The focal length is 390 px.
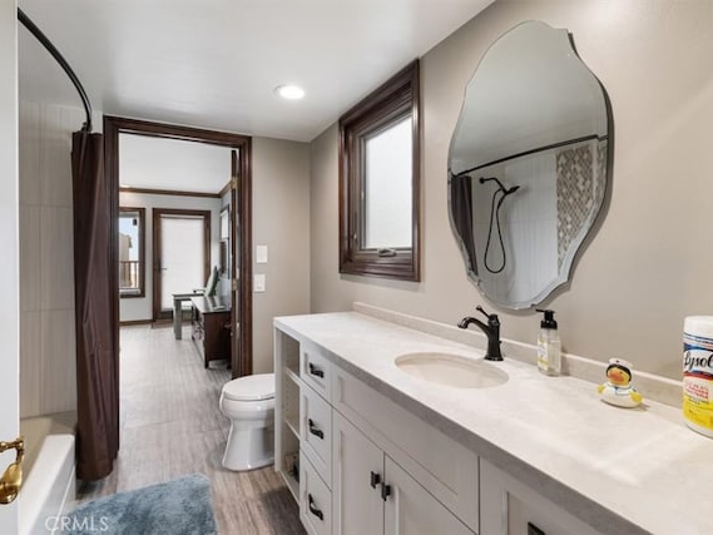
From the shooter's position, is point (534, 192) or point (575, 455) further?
point (534, 192)

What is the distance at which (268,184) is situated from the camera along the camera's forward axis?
295 cm

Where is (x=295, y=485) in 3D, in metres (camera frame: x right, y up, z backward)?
(-0.31, -1.11, -2.00)

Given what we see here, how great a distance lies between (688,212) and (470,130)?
0.83 m

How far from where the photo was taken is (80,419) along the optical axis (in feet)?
7.03

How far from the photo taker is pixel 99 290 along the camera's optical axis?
2219mm

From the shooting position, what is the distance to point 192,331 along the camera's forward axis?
5995 mm

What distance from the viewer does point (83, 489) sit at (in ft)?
7.00

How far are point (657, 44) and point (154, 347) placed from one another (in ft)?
18.7

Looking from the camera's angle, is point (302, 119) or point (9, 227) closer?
point (9, 227)

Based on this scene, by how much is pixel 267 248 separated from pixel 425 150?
1.57 m

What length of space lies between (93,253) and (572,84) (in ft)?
7.81

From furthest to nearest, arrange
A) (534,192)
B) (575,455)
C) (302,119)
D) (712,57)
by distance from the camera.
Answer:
(302,119) → (534,192) → (712,57) → (575,455)

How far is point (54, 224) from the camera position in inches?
92.4

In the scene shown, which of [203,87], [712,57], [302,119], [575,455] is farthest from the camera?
[302,119]

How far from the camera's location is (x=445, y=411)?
90 cm

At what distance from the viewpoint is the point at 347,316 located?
7.53 feet

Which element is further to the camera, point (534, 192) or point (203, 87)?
point (203, 87)

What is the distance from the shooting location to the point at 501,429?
2.67 feet

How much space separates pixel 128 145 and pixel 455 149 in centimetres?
351

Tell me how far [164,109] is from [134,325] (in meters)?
5.27

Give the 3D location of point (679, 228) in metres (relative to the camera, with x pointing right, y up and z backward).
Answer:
(0.77, 0.09, -0.93)

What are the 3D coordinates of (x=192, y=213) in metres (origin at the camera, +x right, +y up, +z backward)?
(-2.86, 0.94, -6.82)
